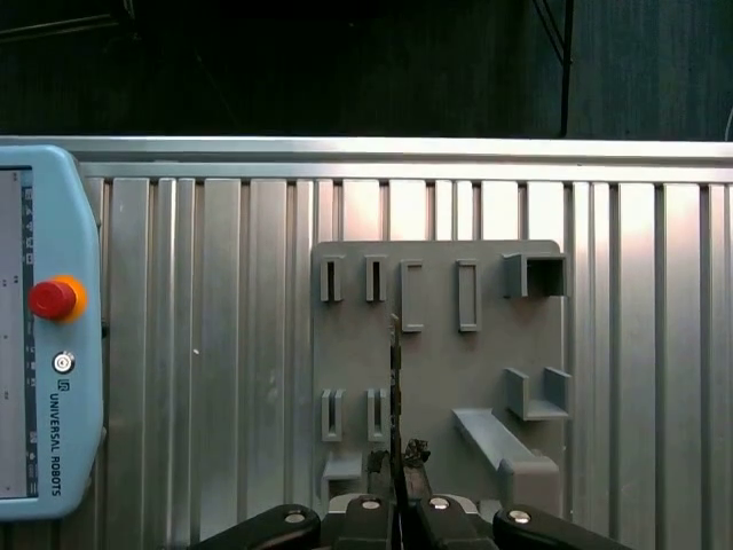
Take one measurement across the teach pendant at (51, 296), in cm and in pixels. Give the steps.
True size ≈ 29.1 cm
Opposite edges: (51, 146), (51, 518)
Size in the image = 518 − 146 = 372 px
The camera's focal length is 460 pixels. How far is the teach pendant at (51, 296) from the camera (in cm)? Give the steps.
Depth = focal length × true size / size in the image = 460 × 29.1 / 372 = 36.0 cm
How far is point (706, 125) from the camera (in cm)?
121.1
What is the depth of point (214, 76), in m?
1.21
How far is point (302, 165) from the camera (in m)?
0.39
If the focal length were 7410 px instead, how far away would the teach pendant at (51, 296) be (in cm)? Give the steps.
Depth = focal length × true size / size in the image = 7410 × 29.1 / 372 = 579.7 cm
